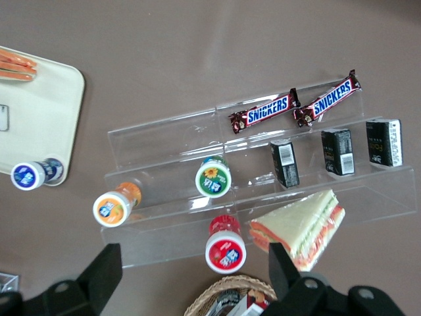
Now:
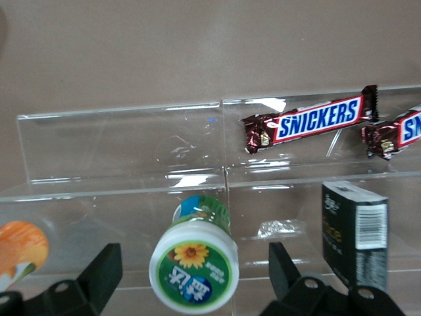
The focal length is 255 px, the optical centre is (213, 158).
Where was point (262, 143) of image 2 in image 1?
[241, 127]
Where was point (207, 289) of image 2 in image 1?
[219, 186]
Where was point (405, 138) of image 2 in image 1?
[316, 113]
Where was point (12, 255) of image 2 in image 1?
[131, 193]
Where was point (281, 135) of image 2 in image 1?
[249, 121]
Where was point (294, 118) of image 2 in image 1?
[255, 111]
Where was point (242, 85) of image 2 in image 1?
[226, 96]
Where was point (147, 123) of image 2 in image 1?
[176, 125]
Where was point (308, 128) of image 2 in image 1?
[263, 115]
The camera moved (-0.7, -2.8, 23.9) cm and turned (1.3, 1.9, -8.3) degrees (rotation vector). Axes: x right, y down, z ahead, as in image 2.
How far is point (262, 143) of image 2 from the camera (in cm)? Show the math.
In image 1: (241, 127)
Lens distortion: small
Without the rotation = (241, 127) rotated by (-1.3, -1.9, 8.3) degrees = (236, 137)
Disparity in x = 236 - 262 = -26 px
Pixels from centre = 236 - 213 = 23 px
Depth = (focal length × move right - pixels from centre × move ahead) / disparity = (255 × (-0.7) - 23 × 23.9) / (-26) = (-178.5 - 549.7) / (-26) = -728.2 / (-26) = 28.0 cm
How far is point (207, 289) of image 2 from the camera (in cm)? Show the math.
In image 1: (219, 186)
Lens distortion: small
Without the rotation = (219, 186) rotated by (-1.3, -1.9, 8.3) degrees = (206, 192)
Disparity in y = 192 - 289 = -97 px
Pixels from centre = 192 - 158 = 34 px
Depth = (focal length × move down - pixels from centre × move ahead) / disparity = (255 × (-2.8) - 34 × 23.9) / (-97) = (-714 - 812.6) / (-97) = -1526.6 / (-97) = 15.7 cm
